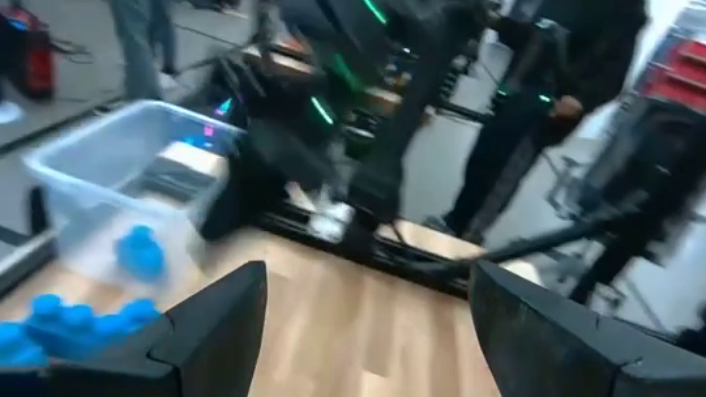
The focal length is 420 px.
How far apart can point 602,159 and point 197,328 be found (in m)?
2.38

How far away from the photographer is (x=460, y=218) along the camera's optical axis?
2.44m

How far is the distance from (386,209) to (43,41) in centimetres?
275.7

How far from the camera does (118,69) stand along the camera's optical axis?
3278mm

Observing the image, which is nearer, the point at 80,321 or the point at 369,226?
the point at 80,321

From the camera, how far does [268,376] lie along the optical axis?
0.47 meters

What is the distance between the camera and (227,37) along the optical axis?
15.222 feet

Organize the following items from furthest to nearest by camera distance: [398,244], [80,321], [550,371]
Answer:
[398,244] > [80,321] > [550,371]

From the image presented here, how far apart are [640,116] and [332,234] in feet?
5.91

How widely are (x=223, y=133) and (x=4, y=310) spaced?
350mm

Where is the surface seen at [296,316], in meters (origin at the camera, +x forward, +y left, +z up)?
(0.556, 0.075, -0.157)

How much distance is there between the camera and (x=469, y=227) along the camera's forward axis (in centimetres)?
242.3

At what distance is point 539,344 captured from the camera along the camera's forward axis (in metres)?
0.08

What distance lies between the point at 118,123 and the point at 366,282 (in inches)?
16.62

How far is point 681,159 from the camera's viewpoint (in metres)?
0.56

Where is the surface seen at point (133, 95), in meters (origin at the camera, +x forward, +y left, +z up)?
(2.666, 1.415, 0.660)

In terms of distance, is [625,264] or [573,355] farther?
[625,264]

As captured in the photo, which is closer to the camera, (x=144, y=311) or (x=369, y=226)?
(x=144, y=311)

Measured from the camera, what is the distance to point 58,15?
3.86m

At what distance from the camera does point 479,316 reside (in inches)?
3.93

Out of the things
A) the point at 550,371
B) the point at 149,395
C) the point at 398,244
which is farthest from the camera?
the point at 398,244

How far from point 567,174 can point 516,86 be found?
0.90 m

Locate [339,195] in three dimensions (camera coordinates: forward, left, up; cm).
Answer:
(81.7, 2.6, 0.6)
